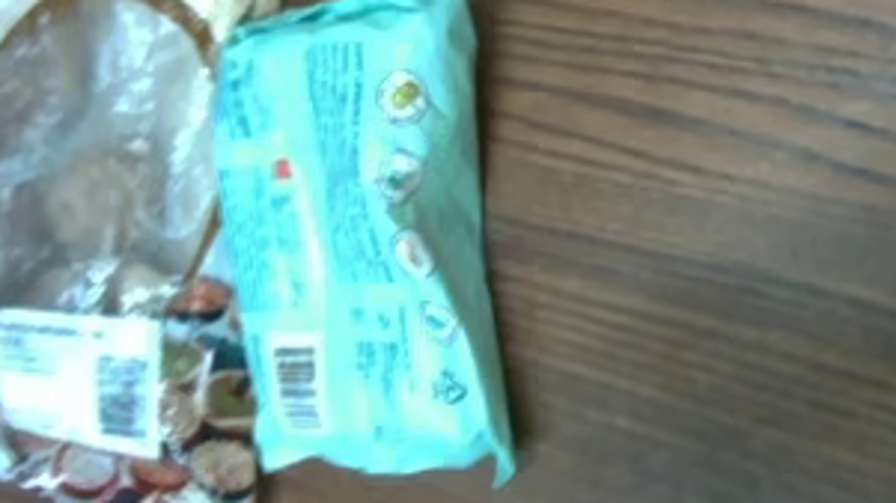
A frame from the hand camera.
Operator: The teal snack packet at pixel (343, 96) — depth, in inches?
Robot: 9.0
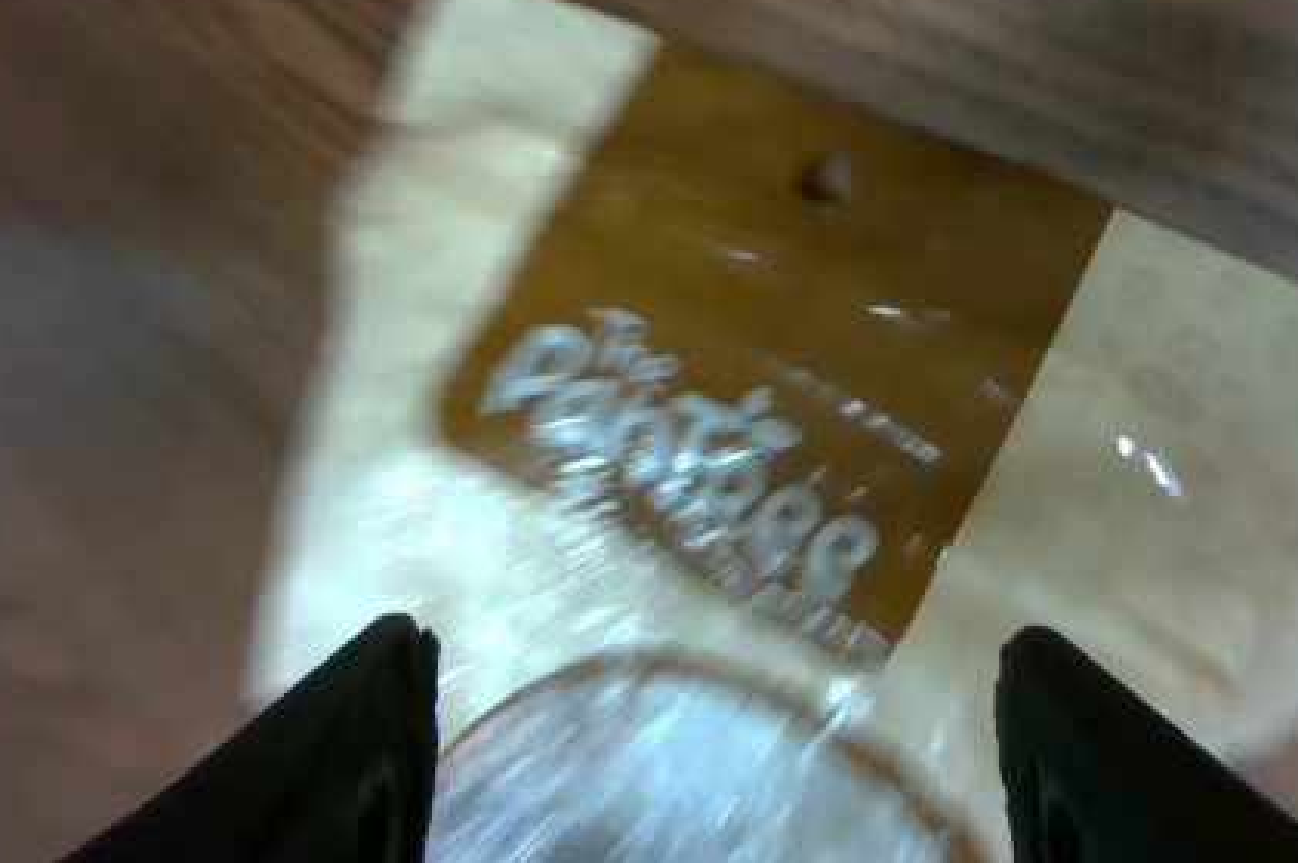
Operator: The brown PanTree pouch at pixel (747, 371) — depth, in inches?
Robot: 5.0
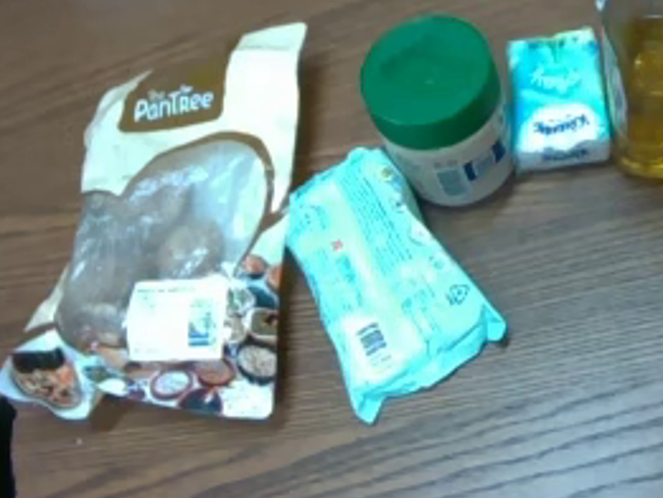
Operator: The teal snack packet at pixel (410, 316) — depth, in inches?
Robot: 15.3
